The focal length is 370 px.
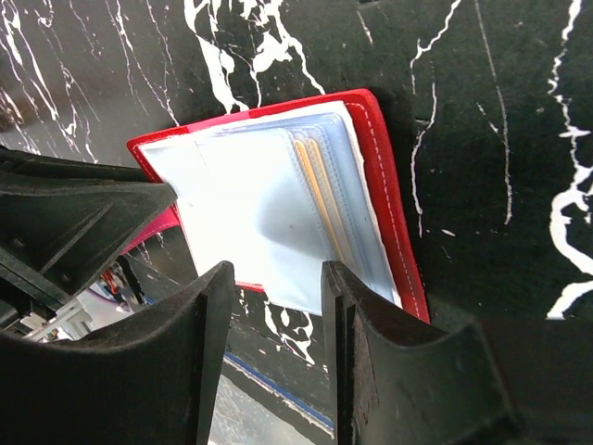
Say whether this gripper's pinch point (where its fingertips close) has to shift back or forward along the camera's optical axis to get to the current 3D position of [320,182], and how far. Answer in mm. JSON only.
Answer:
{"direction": "back", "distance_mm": 18}

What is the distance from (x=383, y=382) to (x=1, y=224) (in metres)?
0.185

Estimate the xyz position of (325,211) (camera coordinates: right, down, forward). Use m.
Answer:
(0.011, -0.005, 0.138)

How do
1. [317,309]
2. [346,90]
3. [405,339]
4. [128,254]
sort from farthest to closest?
[128,254] → [317,309] → [346,90] → [405,339]

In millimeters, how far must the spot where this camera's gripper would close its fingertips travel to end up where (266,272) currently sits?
33

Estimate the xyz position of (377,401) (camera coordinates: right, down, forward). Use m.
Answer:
(0.015, 0.033, 0.068)

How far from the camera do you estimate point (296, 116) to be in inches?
5.02

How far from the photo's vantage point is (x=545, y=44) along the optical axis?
3.28 inches

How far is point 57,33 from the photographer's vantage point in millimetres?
215

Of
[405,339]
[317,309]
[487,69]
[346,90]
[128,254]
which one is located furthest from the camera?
[128,254]

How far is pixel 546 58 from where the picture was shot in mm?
85

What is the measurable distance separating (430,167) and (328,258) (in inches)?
2.20

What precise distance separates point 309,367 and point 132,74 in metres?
0.209

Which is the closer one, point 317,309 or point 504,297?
point 504,297

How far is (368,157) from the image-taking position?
11.9cm

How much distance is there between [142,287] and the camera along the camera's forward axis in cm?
40.2

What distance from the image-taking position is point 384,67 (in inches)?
4.29

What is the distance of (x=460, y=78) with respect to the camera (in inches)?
3.85

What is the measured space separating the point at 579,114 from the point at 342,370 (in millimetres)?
92

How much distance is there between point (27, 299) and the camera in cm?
17.4

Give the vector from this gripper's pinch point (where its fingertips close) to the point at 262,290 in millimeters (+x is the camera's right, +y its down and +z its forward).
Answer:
(-13, 22, 71)

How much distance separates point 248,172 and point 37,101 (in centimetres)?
25.1

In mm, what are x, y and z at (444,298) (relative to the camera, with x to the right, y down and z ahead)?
(58, 29, 142)

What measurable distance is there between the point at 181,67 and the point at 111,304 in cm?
45.7

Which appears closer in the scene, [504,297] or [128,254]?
[504,297]

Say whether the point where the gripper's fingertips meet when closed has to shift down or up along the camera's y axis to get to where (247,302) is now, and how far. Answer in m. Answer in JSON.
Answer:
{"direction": "down", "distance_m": 0.036}
